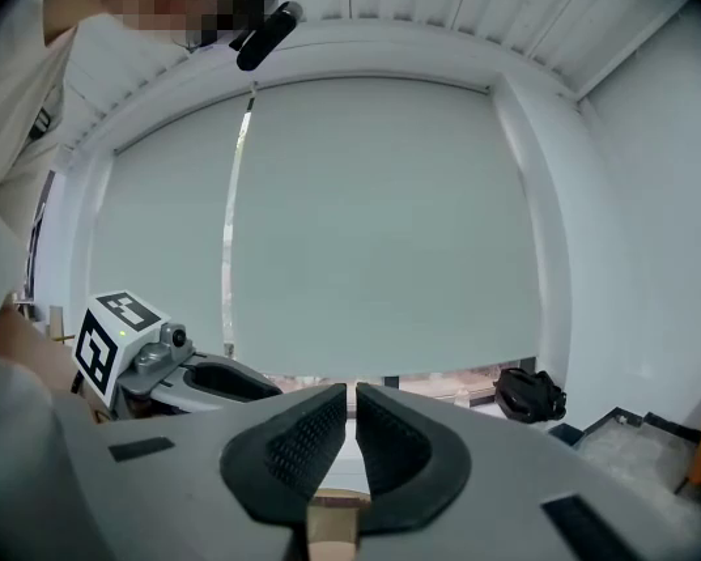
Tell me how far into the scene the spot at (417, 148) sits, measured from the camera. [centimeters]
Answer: Depth: 95.4 cm.
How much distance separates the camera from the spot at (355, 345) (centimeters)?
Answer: It's about 88.5 cm away.
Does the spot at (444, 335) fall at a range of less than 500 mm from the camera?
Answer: No
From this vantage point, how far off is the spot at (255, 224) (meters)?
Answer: That's 0.944 m.
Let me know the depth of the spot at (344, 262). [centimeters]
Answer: Roughly 91.6 cm.
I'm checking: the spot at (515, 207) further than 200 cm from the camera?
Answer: No
